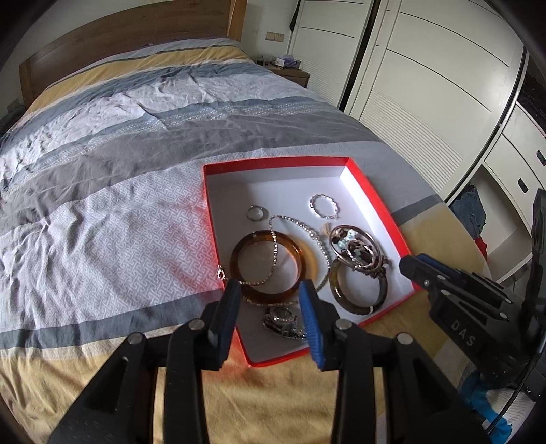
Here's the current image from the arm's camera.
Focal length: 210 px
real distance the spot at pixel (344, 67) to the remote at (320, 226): remote not visible
pixel of the red box: (372, 191)
